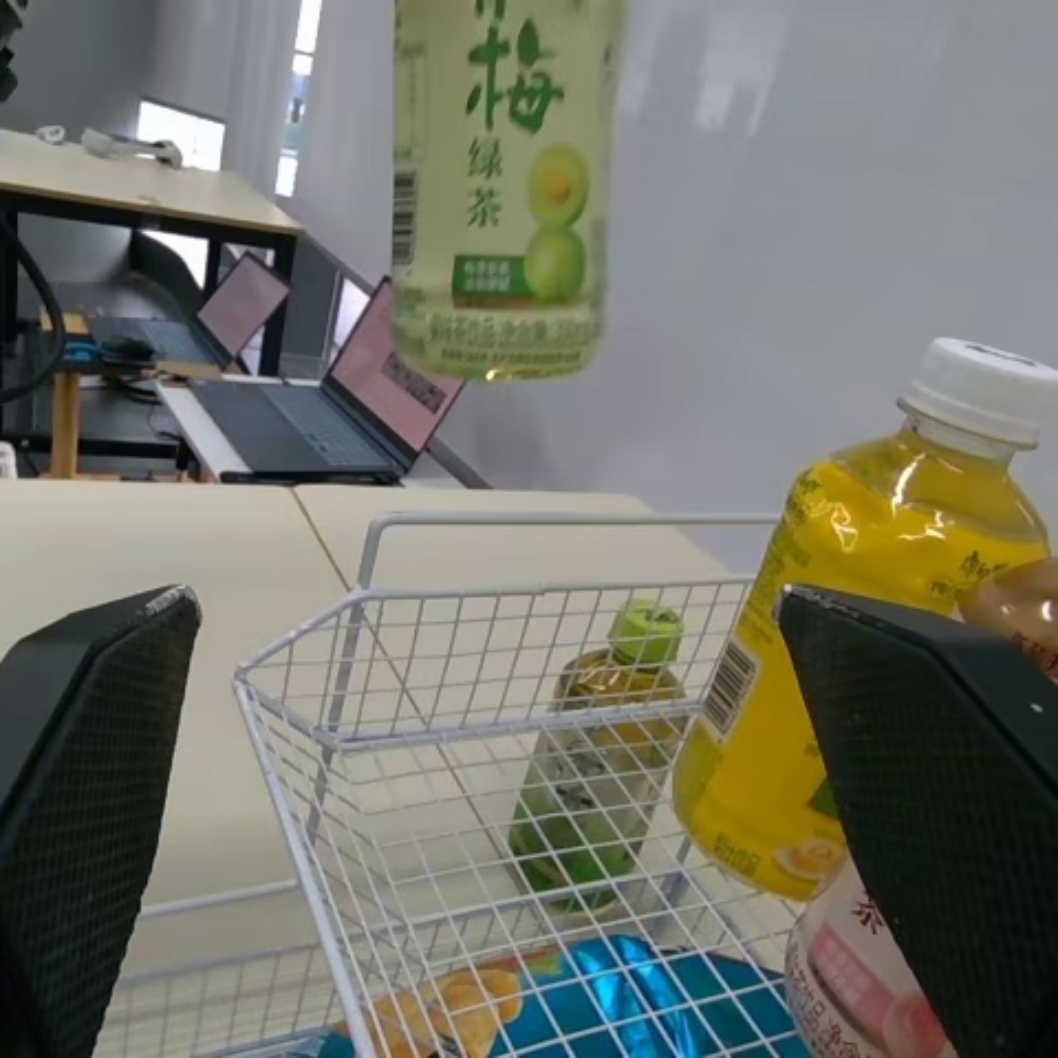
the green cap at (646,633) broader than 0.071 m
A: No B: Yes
A
